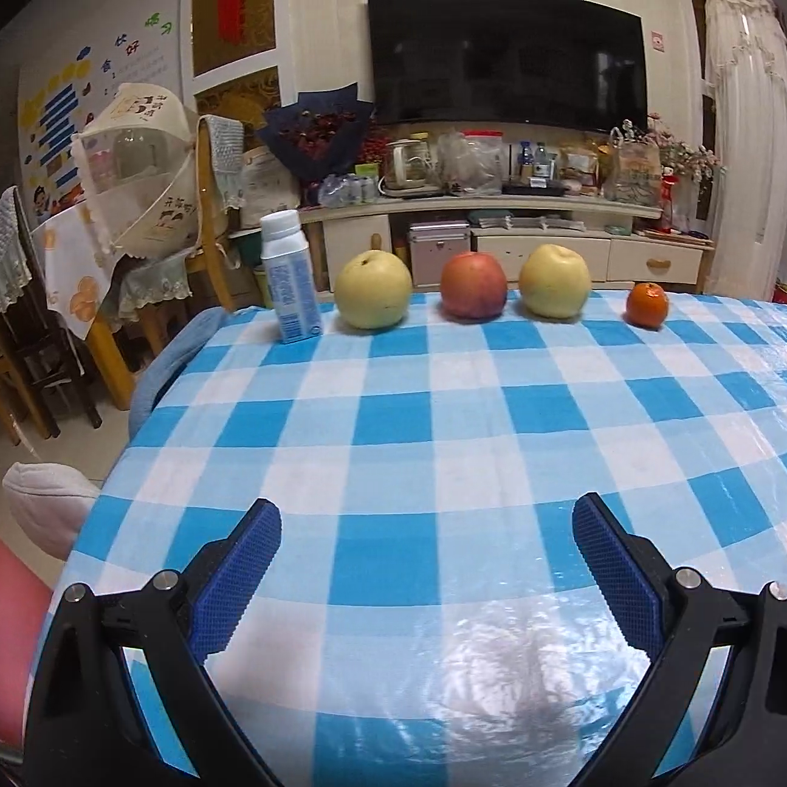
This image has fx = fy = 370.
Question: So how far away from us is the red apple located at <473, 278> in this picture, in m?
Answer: 0.356 m

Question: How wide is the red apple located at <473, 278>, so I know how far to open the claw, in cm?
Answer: 7.0 cm

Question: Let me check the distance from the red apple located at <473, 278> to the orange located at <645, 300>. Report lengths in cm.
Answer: 19.3 cm

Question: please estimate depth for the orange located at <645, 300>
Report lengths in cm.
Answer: 34.7 cm

